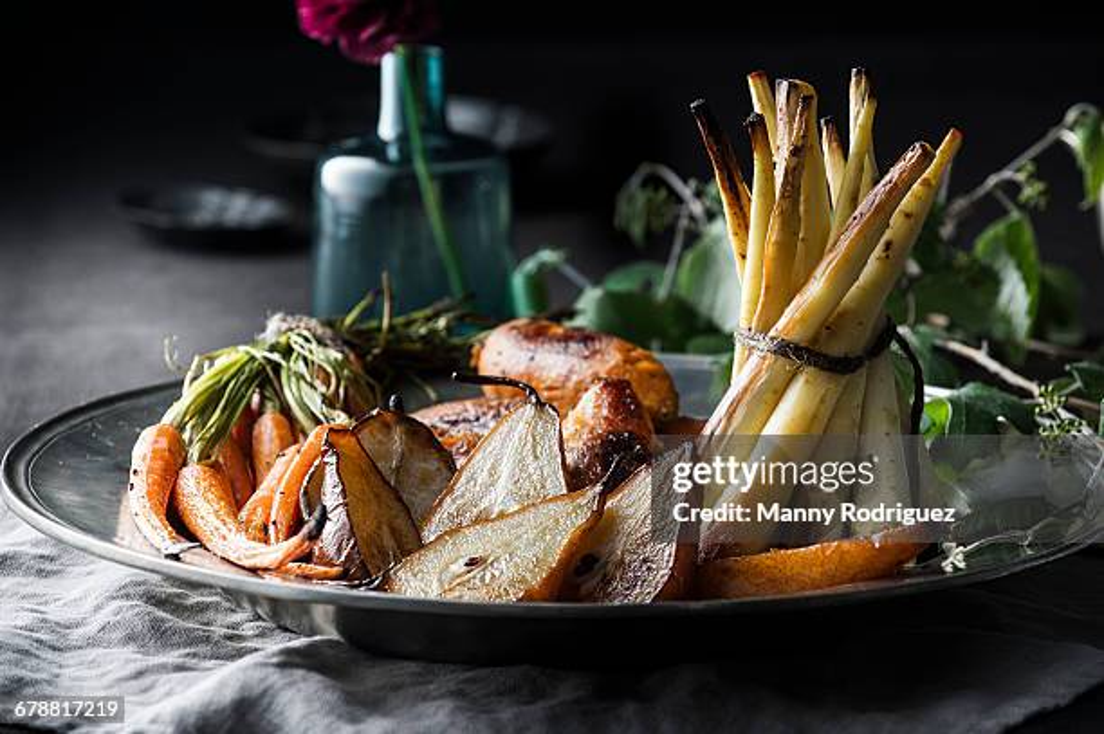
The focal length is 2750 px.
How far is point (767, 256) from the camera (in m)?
0.978
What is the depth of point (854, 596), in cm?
91.0
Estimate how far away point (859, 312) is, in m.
0.969
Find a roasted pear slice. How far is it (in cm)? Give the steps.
Pixel: (502, 554)
Opposite edges: (390, 590), (599, 514)
Size in the image = √((599 − 390)² + (590 − 514)²) = 222 px
Real size ≈ 7.5 cm
Depth = focal length × real size / size in the image = 2750 × 7.5 / 222 = 92.9 cm
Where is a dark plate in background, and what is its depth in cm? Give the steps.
Pixel: (211, 215)
Opposite edges: (118, 206), (302, 226)
Size in the image = √((302 − 118)² + (226 − 206)²) = 185 px
Real size ≈ 12.5 cm
Depth = focal length × real size / size in the image = 2750 × 12.5 / 185 = 185.8 cm
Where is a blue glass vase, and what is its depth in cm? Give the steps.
Pixel: (399, 210)
Opposite edges: (406, 311), (414, 47)
Size in the image = √((414 − 406)² + (311 − 47)²) = 264 px
Real size ≈ 13.4 cm
Depth = focal length × real size / size in the image = 2750 × 13.4 / 264 = 139.6 cm
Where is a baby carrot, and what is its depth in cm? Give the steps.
Pixel: (222, 522)
Opposite edges: (175, 489), (296, 558)
Size in the image = √((296 − 175)² + (558 − 489)²) = 139 px
Real size ≈ 5.2 cm
Depth = focal length × real size / size in the image = 2750 × 5.2 / 139 = 102.9 cm
